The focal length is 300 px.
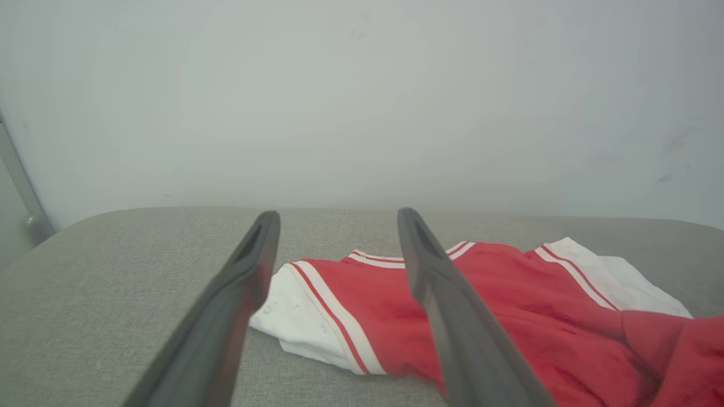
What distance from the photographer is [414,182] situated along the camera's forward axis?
0.63 m

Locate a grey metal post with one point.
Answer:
(7, 153)

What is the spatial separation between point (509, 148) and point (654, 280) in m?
0.34

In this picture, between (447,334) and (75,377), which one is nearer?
(447,334)

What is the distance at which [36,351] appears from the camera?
0.21 meters

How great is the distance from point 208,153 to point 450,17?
0.50m

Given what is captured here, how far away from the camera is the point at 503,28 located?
1.671ft

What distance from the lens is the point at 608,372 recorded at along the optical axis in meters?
0.19

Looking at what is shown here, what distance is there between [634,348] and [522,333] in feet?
0.24

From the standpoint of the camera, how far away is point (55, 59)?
454mm

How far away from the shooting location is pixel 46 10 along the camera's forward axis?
419 millimetres

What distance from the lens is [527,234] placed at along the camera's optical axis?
42.6cm

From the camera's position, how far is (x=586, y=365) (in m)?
0.20

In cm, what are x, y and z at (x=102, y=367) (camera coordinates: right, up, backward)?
(-19.1, -12.1, -20.7)

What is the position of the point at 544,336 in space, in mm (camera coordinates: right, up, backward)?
(131, -96, -216)

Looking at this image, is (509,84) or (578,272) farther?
(509,84)

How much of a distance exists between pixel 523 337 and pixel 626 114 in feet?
2.11

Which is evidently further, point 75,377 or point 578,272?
point 578,272
